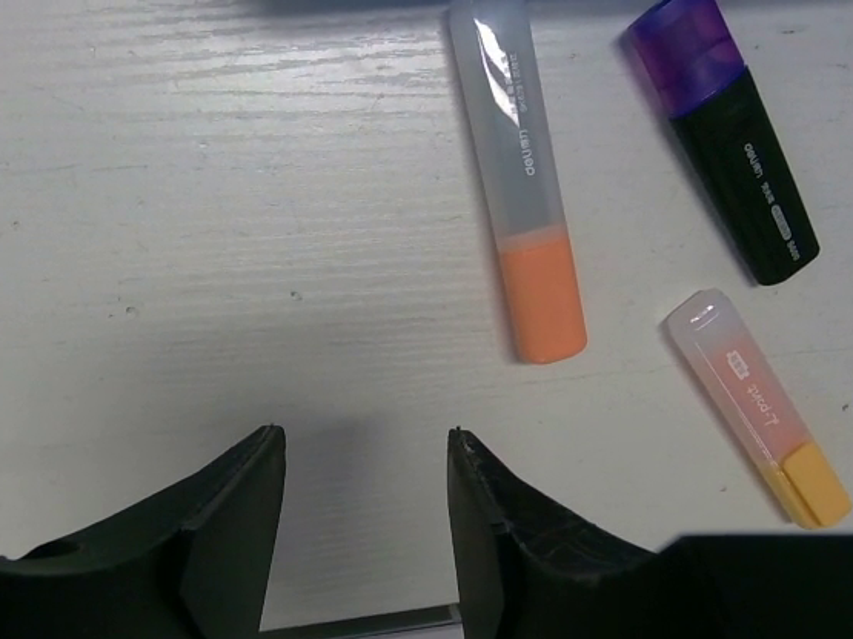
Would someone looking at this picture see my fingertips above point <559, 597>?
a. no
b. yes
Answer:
b
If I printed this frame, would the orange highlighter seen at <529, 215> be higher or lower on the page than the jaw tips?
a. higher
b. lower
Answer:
a
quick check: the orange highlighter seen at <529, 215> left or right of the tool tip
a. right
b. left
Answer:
a
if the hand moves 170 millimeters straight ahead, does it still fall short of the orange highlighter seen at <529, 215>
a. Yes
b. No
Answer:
b
